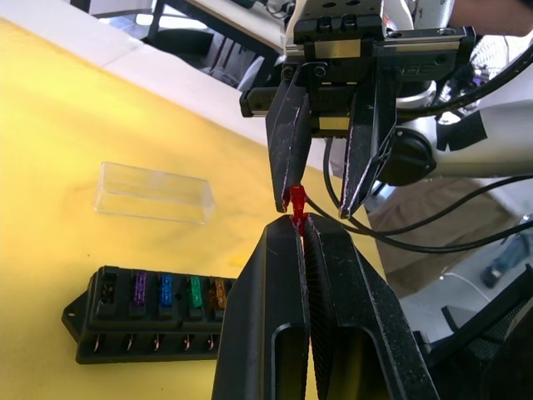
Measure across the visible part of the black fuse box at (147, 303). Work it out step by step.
Physical size ≈ 4.7 cm
Edge pixels: (141, 360), (151, 271)
Size in the image = √((151 - 141)² + (360 - 271)²) = 90 px
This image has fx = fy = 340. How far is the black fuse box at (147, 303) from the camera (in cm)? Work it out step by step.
Distance from the camera = focal length × physical size / size in the image = 340 × 4.7 / 90 = 17.8 cm
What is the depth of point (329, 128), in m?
0.162
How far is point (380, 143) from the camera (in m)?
0.115
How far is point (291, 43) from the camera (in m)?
0.151
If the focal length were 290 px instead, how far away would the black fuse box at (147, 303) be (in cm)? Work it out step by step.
Distance from the camera = focal length × physical size / size in the image = 290 × 4.7 / 90 = 15.1 cm
